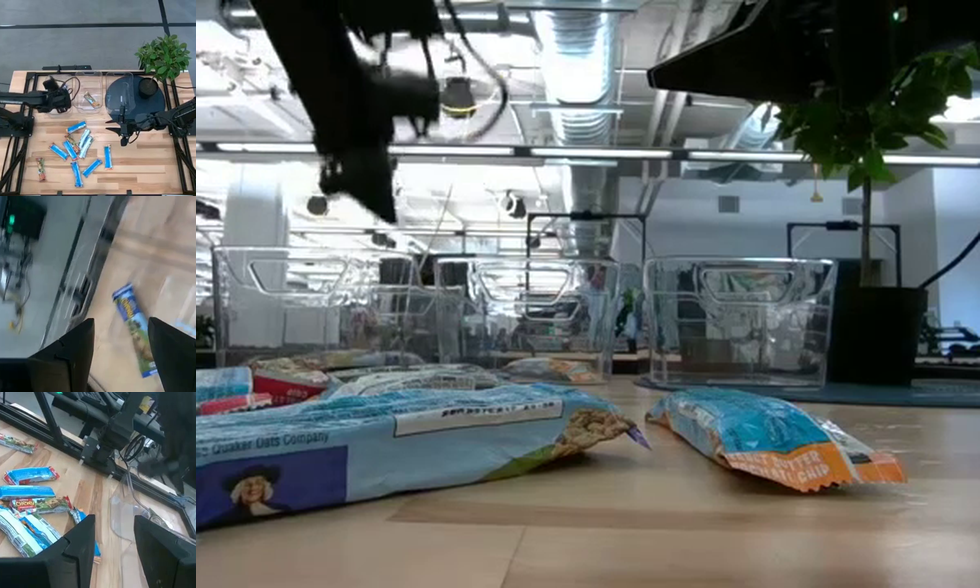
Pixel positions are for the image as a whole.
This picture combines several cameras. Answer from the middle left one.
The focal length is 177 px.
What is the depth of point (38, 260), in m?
2.696
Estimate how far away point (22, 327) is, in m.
2.828
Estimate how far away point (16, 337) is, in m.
2.932
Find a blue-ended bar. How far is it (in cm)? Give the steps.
Location: (135, 328)
Edge pixels: (121, 288), (154, 373)
Span in pixels = sqrt((154 - 121)**2 + (373 - 288)**2) = 91 px
Physical span ~ 13.9 cm
Depth = focal length * physical span / span in pixels = 177 * 13.9 / 91 = 27.0 cm
